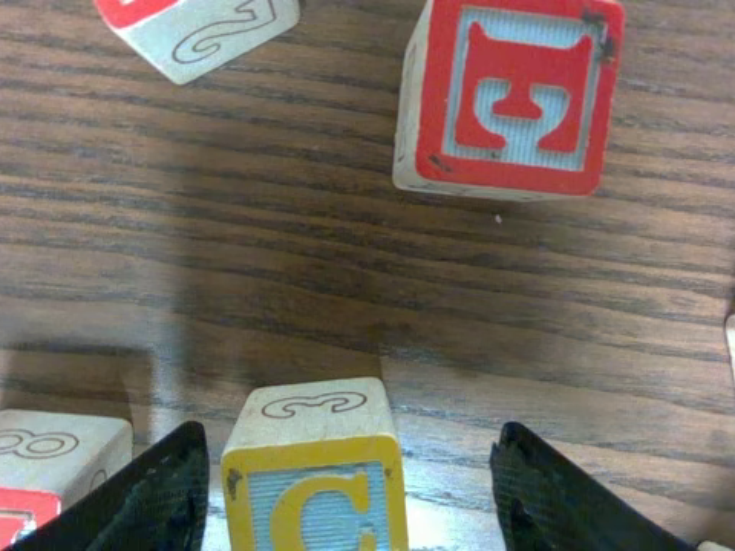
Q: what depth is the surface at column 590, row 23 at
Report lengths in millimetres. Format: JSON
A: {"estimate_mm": 76}
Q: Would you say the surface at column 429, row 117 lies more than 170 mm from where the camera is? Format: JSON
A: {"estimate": false}
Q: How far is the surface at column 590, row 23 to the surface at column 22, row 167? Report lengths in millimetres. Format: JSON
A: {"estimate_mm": 110}
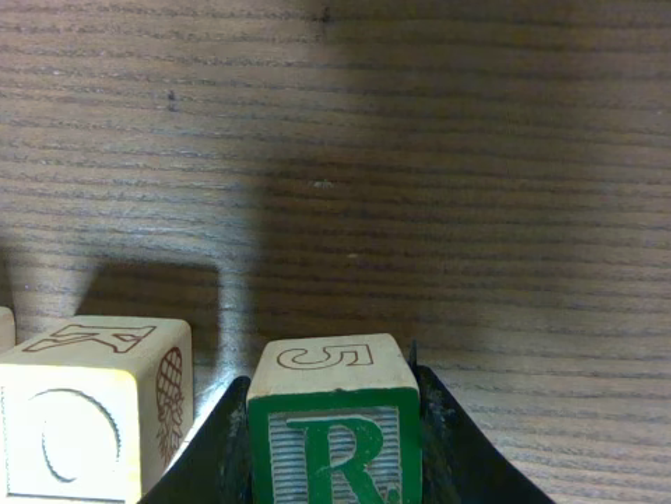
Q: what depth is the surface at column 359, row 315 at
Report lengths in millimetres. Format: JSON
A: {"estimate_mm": 107}
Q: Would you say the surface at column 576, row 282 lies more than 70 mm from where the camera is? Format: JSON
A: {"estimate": true}
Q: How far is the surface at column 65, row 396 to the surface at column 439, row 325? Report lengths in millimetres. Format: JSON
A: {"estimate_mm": 78}
